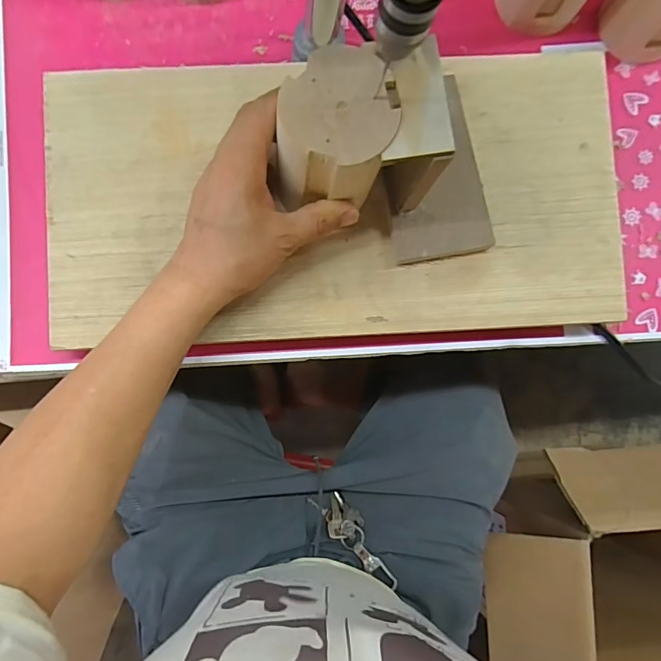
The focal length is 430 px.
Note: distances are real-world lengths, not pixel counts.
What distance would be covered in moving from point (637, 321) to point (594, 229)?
0.337ft

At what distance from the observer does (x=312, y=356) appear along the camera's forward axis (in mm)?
402

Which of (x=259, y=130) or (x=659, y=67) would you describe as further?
(x=659, y=67)

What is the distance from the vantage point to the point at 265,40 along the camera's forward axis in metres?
0.438

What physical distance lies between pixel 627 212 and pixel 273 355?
35.6 cm

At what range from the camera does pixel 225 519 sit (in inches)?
18.07

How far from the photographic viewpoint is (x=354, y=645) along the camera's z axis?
218 millimetres

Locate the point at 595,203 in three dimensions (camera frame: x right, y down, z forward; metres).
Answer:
(0.222, -0.104, 0.423)

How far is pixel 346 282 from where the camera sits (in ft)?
1.262

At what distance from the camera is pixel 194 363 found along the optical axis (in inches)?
15.10

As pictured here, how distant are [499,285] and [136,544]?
44.7cm

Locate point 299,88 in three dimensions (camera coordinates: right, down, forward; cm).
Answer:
(-2.4, -15.2, 29.6)

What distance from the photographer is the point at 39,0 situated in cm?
41.1

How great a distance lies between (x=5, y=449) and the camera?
24.2 cm

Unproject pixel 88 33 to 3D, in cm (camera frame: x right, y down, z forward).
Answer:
(-23.0, -27.4, 41.3)

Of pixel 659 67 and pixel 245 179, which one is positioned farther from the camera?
pixel 659 67

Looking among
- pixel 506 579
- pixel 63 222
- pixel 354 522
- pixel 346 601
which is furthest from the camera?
pixel 506 579

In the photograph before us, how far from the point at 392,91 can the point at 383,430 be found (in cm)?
36.2

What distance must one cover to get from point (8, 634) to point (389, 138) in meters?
0.366

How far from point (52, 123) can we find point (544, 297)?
0.448 meters

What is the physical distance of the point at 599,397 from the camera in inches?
46.27

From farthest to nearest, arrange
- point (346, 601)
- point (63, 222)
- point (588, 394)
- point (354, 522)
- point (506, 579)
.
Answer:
point (588, 394)
point (506, 579)
point (354, 522)
point (63, 222)
point (346, 601)
